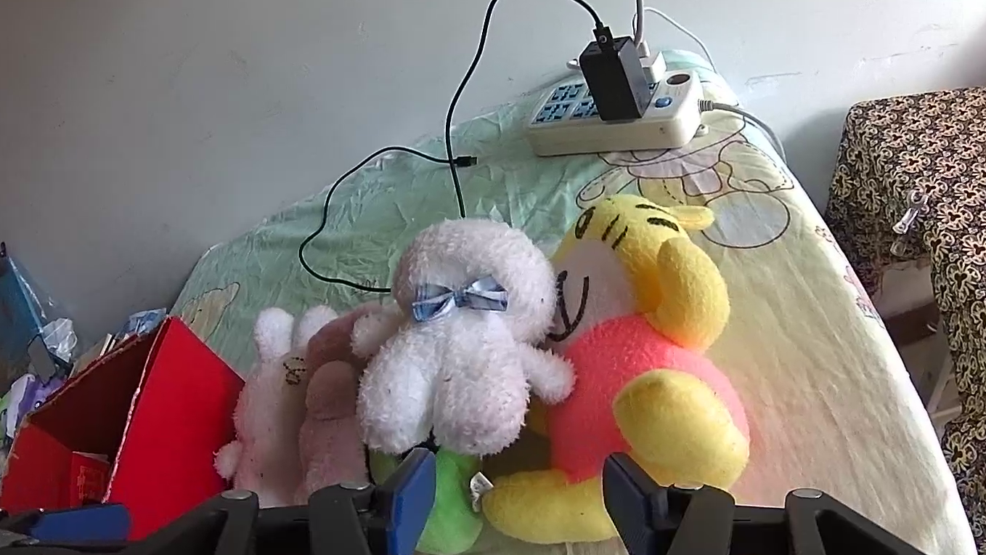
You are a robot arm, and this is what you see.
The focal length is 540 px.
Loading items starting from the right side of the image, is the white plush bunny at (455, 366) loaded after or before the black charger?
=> After
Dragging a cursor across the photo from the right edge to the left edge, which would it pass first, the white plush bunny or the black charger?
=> The black charger
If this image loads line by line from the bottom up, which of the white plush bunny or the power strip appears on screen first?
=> The white plush bunny
